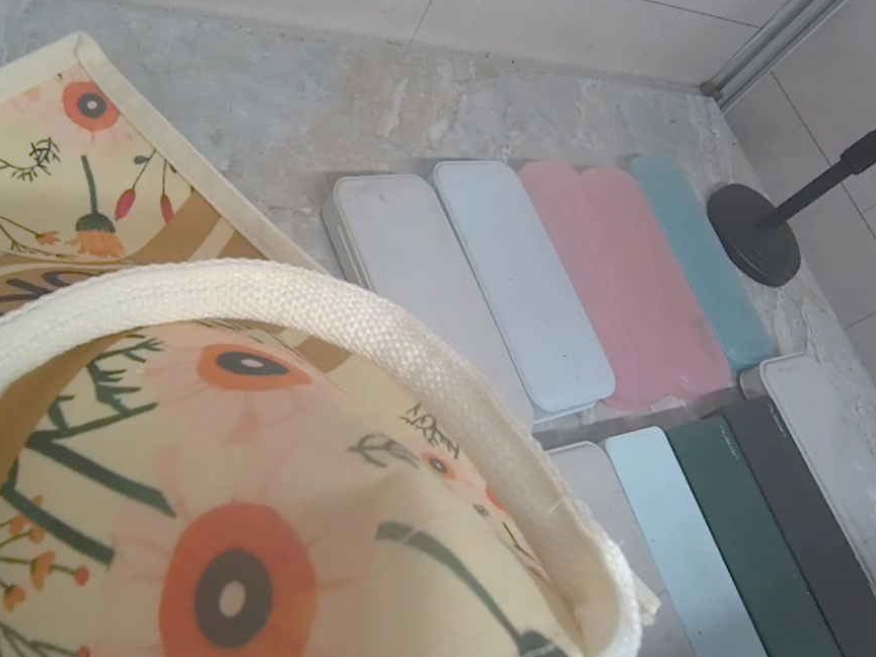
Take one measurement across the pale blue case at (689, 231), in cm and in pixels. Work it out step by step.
Real span: about 21.8 cm
Edge pixels: (650, 157), (758, 362)
Span in the image = sqrt((758 - 650)^2 + (362 - 157)^2) = 232 px
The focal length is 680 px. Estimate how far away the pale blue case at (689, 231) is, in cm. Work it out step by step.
Distance = focal length * real span / span in the image = 680 * 21.8 / 232 = 63.9 cm
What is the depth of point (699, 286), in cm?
63.4
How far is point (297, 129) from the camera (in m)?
0.52
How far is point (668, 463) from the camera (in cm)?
50.3
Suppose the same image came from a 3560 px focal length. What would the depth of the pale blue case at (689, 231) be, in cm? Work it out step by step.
Distance = focal length * real span / span in the image = 3560 * 21.8 / 232 = 334.5 cm
